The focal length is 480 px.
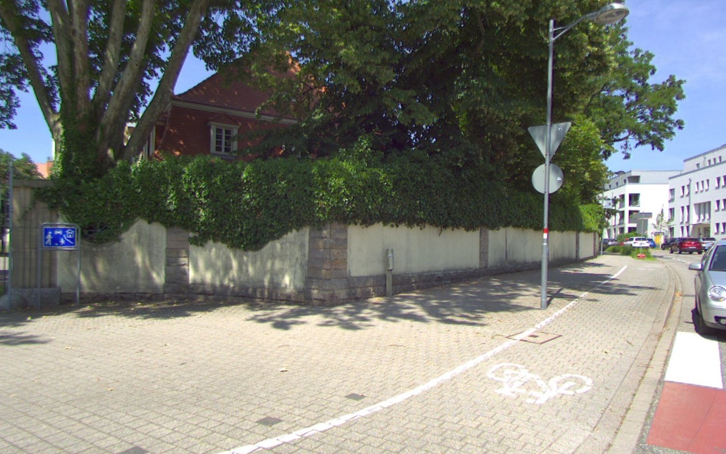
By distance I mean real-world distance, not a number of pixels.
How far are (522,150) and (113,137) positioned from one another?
14.7 meters

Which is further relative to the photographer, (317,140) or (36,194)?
(317,140)

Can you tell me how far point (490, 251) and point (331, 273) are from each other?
702 centimetres

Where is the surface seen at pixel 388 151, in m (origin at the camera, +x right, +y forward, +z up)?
(0.73, 13.81, 2.06)

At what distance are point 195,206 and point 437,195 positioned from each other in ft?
19.8

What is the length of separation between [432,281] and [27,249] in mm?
9877

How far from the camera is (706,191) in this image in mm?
66635

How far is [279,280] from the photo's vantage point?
10832 mm

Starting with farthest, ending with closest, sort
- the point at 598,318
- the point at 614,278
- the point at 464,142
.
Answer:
the point at 614,278
the point at 464,142
the point at 598,318

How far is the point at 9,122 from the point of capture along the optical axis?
17458 mm

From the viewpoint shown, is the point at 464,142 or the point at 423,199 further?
the point at 464,142

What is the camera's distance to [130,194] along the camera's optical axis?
37.3ft

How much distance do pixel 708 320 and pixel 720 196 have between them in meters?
69.0

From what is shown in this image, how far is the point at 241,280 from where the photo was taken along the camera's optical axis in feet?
36.9

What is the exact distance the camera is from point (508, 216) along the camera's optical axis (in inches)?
624

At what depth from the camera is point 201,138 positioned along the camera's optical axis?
23.6m

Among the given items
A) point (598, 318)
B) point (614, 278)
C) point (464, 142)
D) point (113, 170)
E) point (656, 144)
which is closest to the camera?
point (598, 318)

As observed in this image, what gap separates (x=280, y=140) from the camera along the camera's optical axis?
47.4 ft

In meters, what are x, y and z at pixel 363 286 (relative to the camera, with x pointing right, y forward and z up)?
(0.00, 10.80, -1.30)

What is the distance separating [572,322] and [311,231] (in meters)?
5.35

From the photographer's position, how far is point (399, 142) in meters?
15.7

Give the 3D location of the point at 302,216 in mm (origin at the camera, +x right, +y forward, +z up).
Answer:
(-1314, 10347, 219)

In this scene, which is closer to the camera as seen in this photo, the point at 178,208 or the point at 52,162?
the point at 178,208
